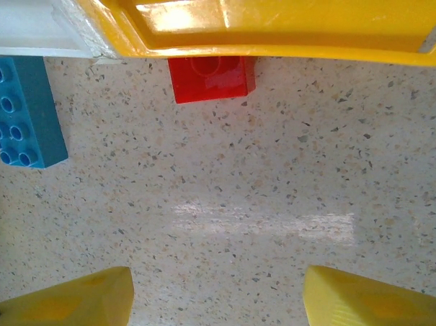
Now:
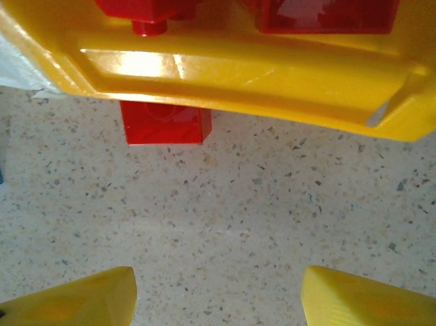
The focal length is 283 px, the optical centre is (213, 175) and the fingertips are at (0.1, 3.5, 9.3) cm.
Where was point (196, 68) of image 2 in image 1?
[240, 10]
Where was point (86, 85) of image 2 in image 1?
[140, 43]
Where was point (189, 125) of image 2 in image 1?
[233, 83]
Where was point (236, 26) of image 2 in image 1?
out of view
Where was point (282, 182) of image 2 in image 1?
[328, 138]
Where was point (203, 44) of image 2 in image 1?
out of view
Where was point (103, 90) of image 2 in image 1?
[154, 47]
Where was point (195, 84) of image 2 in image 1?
[239, 31]
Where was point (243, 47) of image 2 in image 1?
out of view
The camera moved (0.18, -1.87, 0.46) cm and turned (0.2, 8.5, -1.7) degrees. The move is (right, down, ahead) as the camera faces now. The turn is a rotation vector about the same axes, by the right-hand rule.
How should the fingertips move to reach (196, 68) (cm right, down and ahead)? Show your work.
In image 1: (240, 10)
Lens distortion: small
Corrected for the turn = (240, 10) rotated by (-0.2, -8.5, 1.7) degrees = (203, 12)
Disparity in y = 12 - 68 = -56 px
Pixels from centre = 12 - 175 = -163 px
Depth = (focal length * move down - pixels from centre * move ahead) / disparity = (283 * (-1.87) - (-163) * 0.46) / (-56) = (-529.21 - (-74.98)) / (-56) = -454.23 / (-56) = 8.1 cm
Right of the camera = (x - centre x) * depth / focal length = (196 - 213) * 8.1 / 283 = -0.5 cm
Down from the camera = (y - centre y) * depth / focal length = (68 - 175) * 8.1 / 283 = -3.1 cm
Offset = (right, down, depth) - fingertips = (-0.5, -3.1, 8.1) - (0.1, 3.5, 9.3) = (-0.6, -6.6, -1.2) cm
Is that point where the fingertips would close? no
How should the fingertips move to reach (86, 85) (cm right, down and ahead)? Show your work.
In image 1: (140, 43)
Lens distortion: small
Corrected for the turn = (140, 43) rotated by (-0.2, -8.5, 1.7) degrees = (97, 35)
Disparity in y = 35 - 85 = -50 px
Pixels from centre = 35 - 175 = -140 px
Depth = (focal length * move down - pixels from centre * move ahead) / disparity = (283 * (-1.87) - (-140) * 0.46) / (-50) = (-529.21 - (-64.4)) / (-50) = -464.81 / (-50) = 9.3 cm
Right of the camera = (x - centre x) * depth / focal length = (86 - 213) * 9.3 / 283 = -4.2 cm
Down from the camera = (y - centre y) * depth / focal length = (85 - 175) * 9.3 / 283 = -3.0 cm
Offset = (right, down, depth) - fingertips = (-4.2, -3.0, 9.3) - (0.1, 3.5, 9.3) = (-4.3, -6.5, 0.0) cm
Is that point where the fingertips would close? no
